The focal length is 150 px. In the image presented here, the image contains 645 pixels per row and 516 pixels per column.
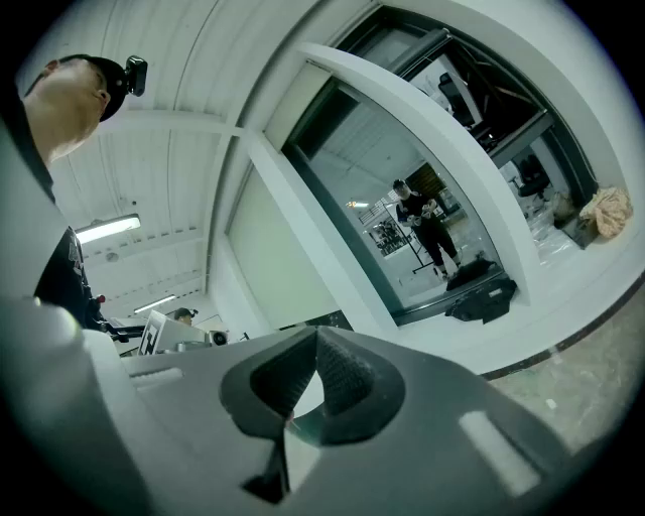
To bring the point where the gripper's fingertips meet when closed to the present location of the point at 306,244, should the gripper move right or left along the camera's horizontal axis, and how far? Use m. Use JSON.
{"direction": "left", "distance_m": 0.083}

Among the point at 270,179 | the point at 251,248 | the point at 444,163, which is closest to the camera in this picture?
the point at 444,163

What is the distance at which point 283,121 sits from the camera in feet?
3.247

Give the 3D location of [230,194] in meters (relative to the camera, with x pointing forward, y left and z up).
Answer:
(1.660, 1.121, 0.742)

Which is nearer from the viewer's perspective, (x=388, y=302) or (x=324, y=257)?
(x=324, y=257)

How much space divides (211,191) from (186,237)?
1052 millimetres

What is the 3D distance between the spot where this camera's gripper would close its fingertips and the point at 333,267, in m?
0.799

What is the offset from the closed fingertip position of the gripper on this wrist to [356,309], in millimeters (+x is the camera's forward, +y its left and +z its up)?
(764, -220, -284)

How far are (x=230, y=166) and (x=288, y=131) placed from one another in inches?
33.31

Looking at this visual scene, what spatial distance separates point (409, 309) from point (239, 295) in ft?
7.275

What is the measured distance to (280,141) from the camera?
3.493 feet

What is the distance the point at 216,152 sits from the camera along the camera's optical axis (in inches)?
46.05

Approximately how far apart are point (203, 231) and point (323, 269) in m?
2.367

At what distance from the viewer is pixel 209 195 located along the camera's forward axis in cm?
156.6

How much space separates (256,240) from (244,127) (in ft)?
3.979

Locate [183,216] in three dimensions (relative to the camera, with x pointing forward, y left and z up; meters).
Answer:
(1.722, 1.963, 0.540)

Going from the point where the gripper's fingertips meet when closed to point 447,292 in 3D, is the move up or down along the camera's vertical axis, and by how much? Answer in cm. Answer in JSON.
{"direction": "down", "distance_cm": 21.3}

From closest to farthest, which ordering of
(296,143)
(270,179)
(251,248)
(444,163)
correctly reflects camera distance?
(444,163), (270,179), (296,143), (251,248)

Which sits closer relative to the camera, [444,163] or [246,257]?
[444,163]

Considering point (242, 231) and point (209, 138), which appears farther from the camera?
point (242, 231)

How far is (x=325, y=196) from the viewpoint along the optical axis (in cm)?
130.2

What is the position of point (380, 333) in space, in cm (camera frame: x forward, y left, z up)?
(80.7, -35.2, -46.9)

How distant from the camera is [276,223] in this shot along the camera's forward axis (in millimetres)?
1452

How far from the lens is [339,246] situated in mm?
954

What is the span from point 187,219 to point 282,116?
6.422ft

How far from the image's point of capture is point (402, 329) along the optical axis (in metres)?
0.903

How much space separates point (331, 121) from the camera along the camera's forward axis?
113.4 cm
